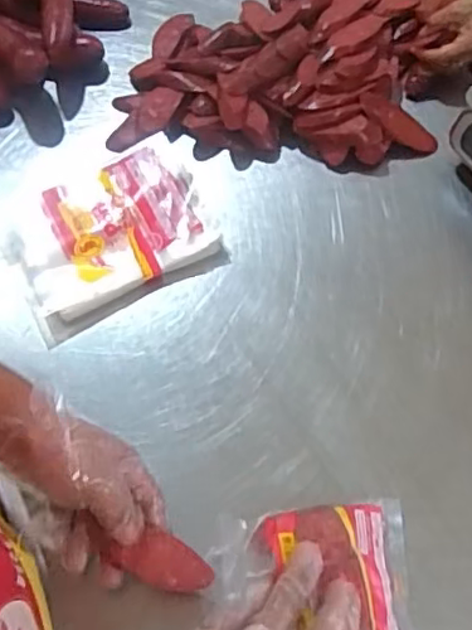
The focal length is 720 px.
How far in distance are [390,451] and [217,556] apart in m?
0.183

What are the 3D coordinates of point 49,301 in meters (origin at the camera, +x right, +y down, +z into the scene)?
(-0.189, -0.016, 0.728)

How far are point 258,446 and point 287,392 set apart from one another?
0.060 meters

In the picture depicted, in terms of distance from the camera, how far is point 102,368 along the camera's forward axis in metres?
0.720

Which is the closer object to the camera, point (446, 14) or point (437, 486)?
point (437, 486)

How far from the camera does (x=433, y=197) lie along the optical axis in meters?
0.815

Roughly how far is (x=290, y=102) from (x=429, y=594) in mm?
531

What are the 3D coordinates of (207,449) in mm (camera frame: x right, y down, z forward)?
(-28, 123, 692)

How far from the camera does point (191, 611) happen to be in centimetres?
65.6

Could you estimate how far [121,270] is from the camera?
0.743 m

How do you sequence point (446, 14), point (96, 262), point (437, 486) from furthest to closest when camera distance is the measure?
point (446, 14) > point (96, 262) > point (437, 486)

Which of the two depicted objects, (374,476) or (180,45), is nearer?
(374,476)

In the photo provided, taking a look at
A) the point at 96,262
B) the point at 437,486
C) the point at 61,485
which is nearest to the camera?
the point at 61,485

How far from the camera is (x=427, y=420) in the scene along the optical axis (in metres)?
0.700

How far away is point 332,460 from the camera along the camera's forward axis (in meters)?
0.685

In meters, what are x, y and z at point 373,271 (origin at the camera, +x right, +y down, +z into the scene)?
(0.149, -0.050, 0.781)

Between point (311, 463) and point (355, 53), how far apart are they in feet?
1.555

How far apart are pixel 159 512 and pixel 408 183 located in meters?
0.460

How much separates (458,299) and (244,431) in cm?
26.5

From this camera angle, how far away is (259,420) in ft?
2.305

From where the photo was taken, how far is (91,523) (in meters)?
0.610

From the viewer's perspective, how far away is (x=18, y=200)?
798 millimetres
